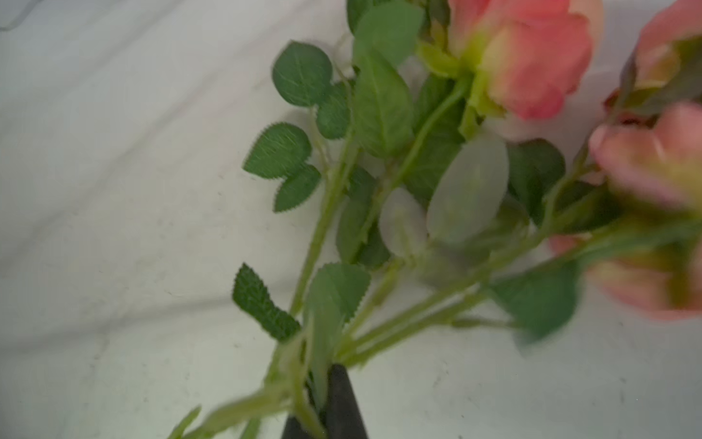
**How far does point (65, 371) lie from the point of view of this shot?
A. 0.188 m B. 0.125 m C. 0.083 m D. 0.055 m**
A.

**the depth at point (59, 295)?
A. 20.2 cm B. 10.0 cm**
A.

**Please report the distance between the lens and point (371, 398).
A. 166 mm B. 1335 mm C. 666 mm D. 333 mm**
A.

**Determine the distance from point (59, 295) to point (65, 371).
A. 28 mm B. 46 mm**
B.

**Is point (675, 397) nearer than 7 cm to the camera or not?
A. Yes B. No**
B.

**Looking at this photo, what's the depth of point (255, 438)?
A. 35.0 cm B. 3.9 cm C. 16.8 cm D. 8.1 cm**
C.

